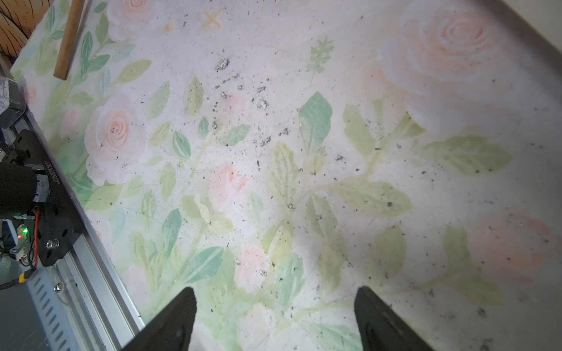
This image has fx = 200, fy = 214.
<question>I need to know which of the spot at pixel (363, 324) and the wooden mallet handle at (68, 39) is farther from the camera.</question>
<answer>The more distant is the wooden mallet handle at (68, 39).</answer>
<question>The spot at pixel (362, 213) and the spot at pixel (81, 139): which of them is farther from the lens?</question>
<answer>The spot at pixel (81, 139) is deeper.</answer>
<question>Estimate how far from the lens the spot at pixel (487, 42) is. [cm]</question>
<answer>That's 15.1 centimetres.</answer>
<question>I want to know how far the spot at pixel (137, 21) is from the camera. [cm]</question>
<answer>About 26.7 centimetres from the camera.</answer>
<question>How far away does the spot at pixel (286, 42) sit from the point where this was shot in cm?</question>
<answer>Around 19.9 centimetres.</answer>
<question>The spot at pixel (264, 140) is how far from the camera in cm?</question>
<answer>Maybe 19.3 centimetres.</answer>
